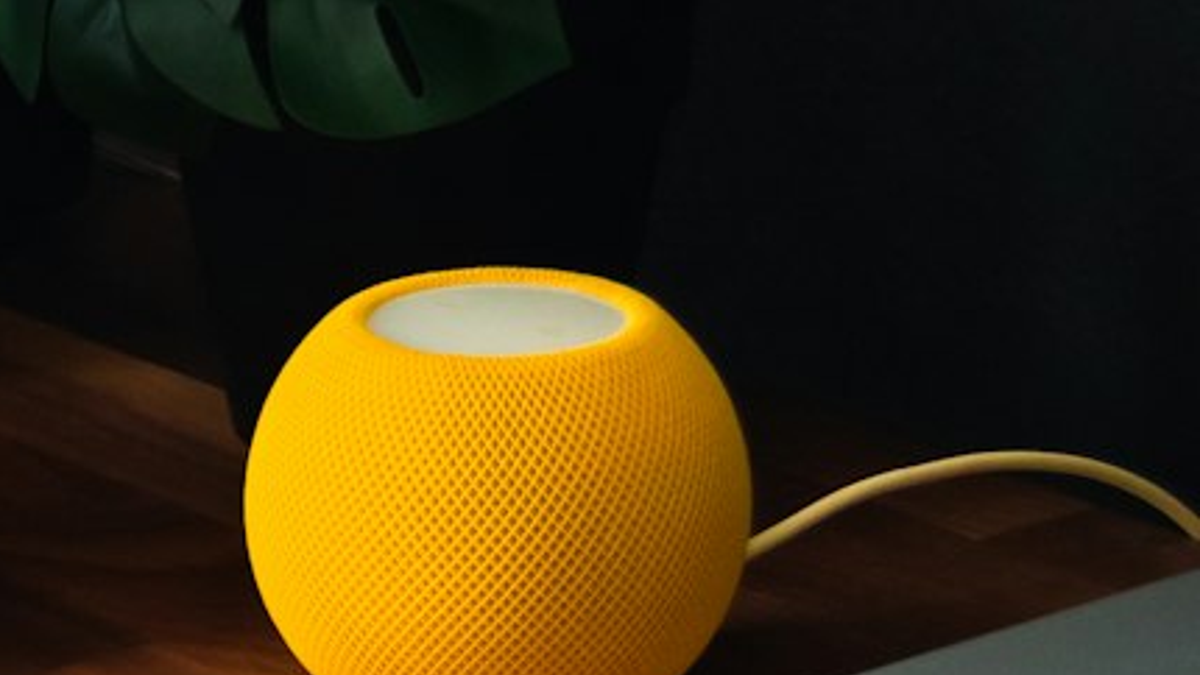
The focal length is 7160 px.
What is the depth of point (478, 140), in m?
1.488
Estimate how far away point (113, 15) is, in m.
1.472
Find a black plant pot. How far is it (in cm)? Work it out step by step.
Position in the image: (447, 182)
Endpoints: (205, 299), (690, 54)
Size in the image = sqrt((690 - 205)^2 + (299 - 54)^2) = 543 px
Real size ≈ 11.4 cm
Distance = focal length * real size / size in the image = 7160 * 11.4 / 543 = 150.3 cm
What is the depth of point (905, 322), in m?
1.640
